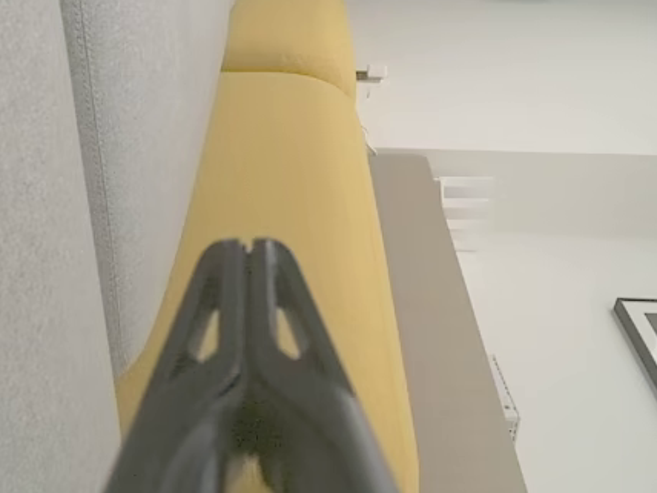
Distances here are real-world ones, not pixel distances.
point-to-point distance the spot at (410, 109)–the spot at (275, 37)	0.62 m
nearer item, the spot at (577, 306) vs the spot at (418, 49)	The spot at (577, 306)
depth reading for the spot at (43, 300)	0.35 m
the spot at (275, 37) z distance from camera	1.79 m
distance from the spot at (577, 306) to the spot at (20, 106)	1.87 m
distance from camera to the spot at (634, 77)	2.56 m
the spot at (410, 109) compared to the spot at (20, 106), nearer	The spot at (20, 106)
spatial distance the spot at (43, 300) to the spot at (634, 77)	2.56 m
